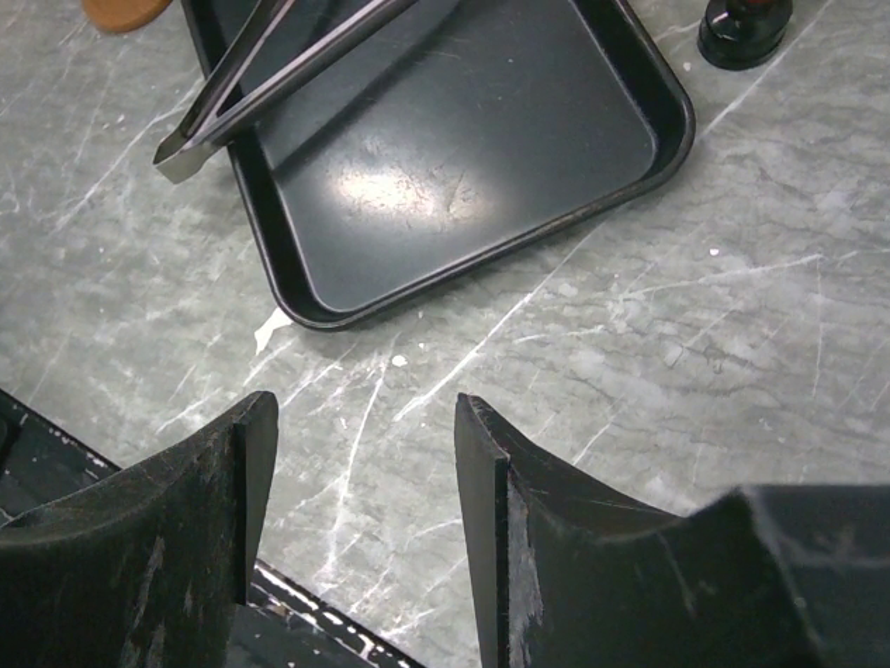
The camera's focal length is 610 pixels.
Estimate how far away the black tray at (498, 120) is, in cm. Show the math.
Physical size ≈ 24.0 cm
Edge pixels: (252, 222), (652, 43)
Apparent size = sqrt((652 - 252)^2 + (222 - 43)^2) = 438 px
Depth = focal length * physical size / apparent size = 610 * 24.0 / 438 = 33.4 cm
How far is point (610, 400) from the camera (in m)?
0.305
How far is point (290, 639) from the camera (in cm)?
32.4
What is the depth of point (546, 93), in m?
0.351
